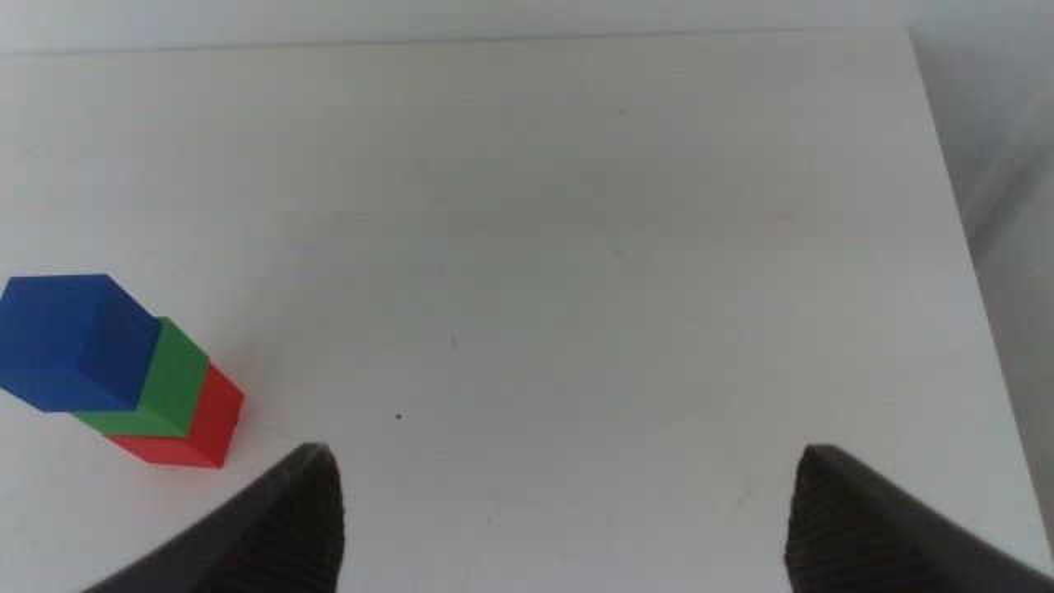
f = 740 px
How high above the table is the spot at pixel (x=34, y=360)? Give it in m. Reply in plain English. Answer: It's 0.145 metres up.
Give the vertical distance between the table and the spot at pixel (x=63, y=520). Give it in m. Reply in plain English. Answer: It's 0.000 metres up.
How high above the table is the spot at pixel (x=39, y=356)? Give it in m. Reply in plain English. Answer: It's 0.146 metres up.
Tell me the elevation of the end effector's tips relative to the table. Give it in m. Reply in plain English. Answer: I'd estimate 0.311 metres.
